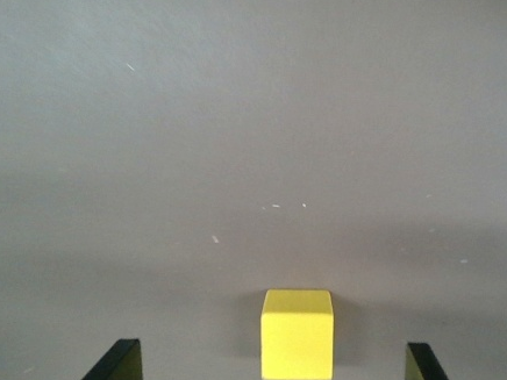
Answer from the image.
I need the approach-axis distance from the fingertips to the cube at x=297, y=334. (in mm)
145mm

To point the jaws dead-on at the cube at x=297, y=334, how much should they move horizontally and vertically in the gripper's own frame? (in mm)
right 5mm, down 58mm

